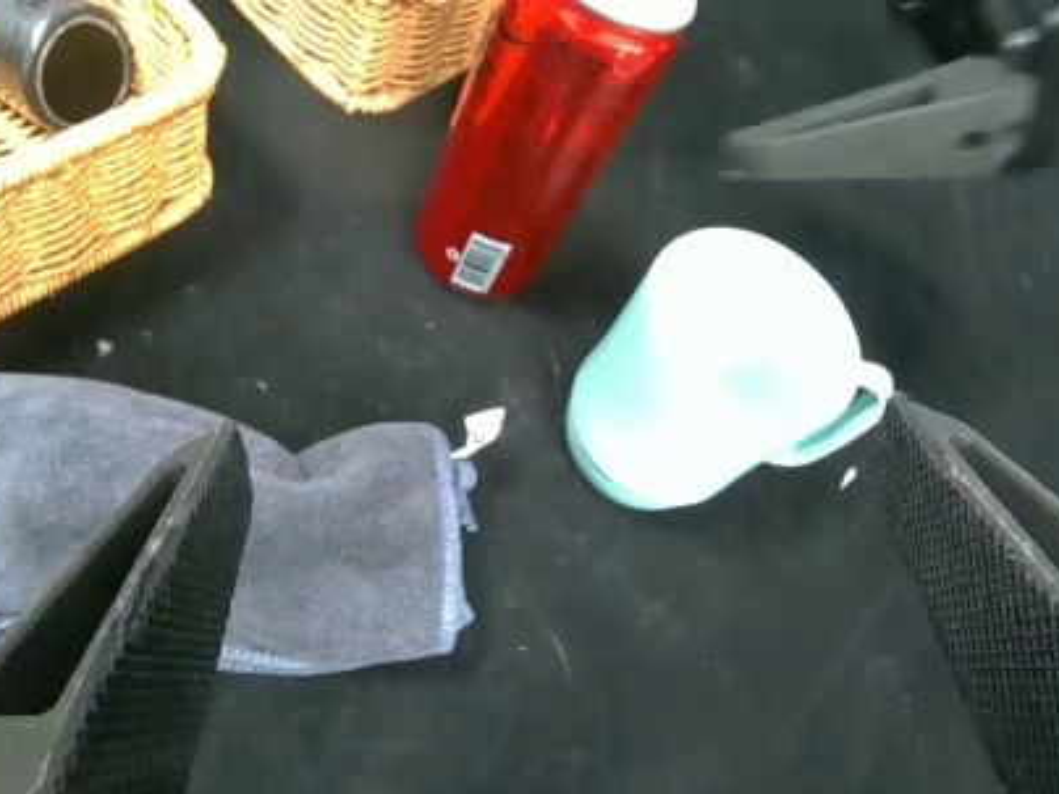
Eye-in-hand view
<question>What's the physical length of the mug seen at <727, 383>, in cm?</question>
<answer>11.2</answer>
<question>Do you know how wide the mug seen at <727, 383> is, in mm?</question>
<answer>74</answer>
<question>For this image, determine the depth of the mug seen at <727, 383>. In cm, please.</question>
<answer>27.7</answer>
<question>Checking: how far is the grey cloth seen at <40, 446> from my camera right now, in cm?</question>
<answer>23.7</answer>
